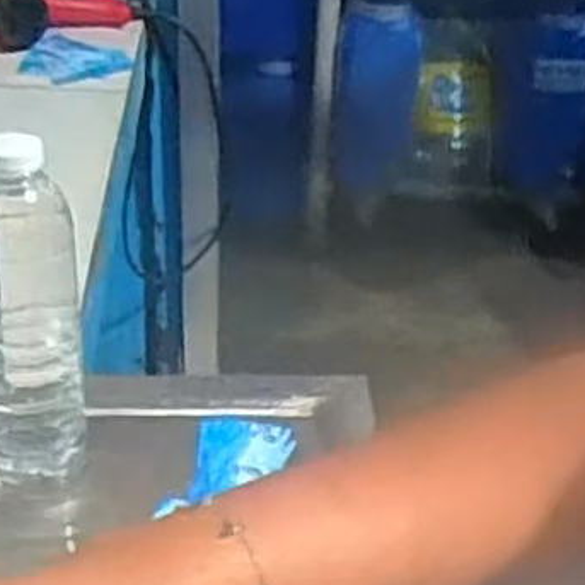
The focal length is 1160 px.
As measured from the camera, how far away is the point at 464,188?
2677 millimetres

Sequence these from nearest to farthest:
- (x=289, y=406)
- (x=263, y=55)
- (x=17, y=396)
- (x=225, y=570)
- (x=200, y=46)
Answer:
(x=225, y=570) < (x=17, y=396) < (x=289, y=406) < (x=200, y=46) < (x=263, y=55)

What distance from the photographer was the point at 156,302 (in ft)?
5.807

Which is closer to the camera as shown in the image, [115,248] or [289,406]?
[289,406]

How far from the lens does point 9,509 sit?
0.684 metres

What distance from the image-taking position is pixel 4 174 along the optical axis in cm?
61.0

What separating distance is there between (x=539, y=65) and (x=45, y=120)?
4.832 ft

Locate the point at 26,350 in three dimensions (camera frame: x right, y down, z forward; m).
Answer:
(-0.151, 0.033, 0.676)

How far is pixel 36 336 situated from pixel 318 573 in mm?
372

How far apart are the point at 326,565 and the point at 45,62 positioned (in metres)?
1.093

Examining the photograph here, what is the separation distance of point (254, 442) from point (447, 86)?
186.9 centimetres

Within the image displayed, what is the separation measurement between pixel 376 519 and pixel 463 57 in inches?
86.25

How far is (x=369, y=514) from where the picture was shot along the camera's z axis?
36.3 centimetres

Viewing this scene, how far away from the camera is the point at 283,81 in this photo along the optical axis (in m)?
2.280

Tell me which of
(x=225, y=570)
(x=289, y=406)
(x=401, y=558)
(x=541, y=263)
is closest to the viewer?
(x=225, y=570)

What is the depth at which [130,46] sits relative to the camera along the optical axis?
141.8 centimetres

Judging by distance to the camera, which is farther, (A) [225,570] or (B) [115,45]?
(B) [115,45]

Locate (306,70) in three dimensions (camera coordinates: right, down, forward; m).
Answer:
(0.029, -0.440, 2.335)

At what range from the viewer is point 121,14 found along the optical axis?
144.4cm

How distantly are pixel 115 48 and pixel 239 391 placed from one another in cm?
74.1

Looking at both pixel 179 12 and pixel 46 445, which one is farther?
pixel 179 12

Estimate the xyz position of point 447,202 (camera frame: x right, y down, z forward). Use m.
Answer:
(0.360, -0.209, 2.684)

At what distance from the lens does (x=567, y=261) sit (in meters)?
2.573
